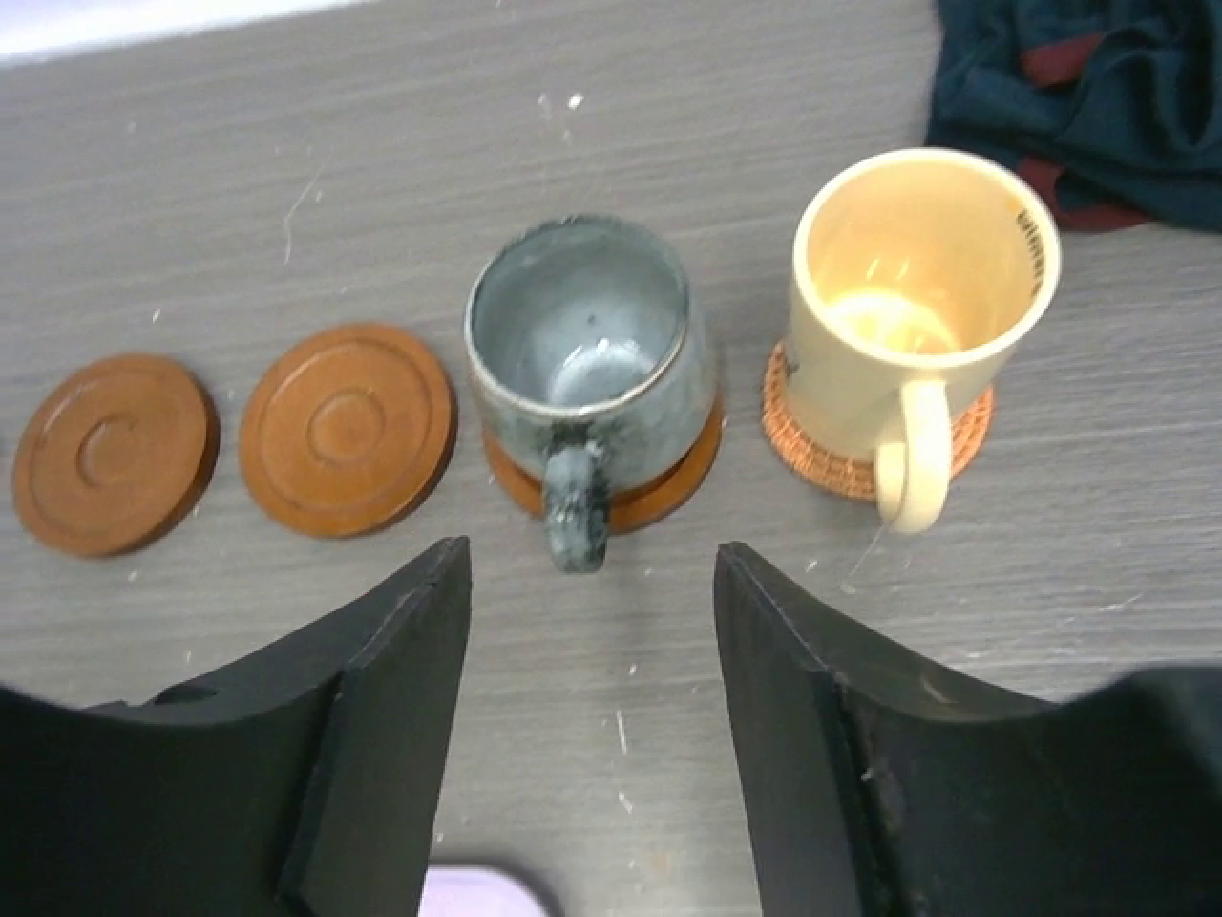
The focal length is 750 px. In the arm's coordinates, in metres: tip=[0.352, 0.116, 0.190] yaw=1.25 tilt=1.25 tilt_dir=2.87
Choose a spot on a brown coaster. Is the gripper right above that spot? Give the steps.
Brown coaster: at (842, 476)
Going straight down, the gripper lands at: (669, 663)
Error right in the picture ~ 0.077 m
Error up in the picture ~ 0.074 m
Picture right, in the arm's axes = (cos(yaw), sin(yaw)) = (cos(1.25), sin(1.25)) = (0.315, 0.949)
Picture up, in the arm's axes = (-sin(yaw), cos(yaw)) = (-0.949, 0.315)
Move = error right * picture right + error up * picture up = 0.077 * (0.315, 0.949) + 0.074 * (-0.949, 0.315) = (-0.046, 0.096) m
New position = tip + move = (0.352, 0.116) + (-0.046, 0.096) = (0.306, 0.212) m
Distance to move = sqrt((-0.046)**2 + 0.096**2) = 0.106 m
Lined up (within 0.02 m)? 0.106 >= 0.02, so no
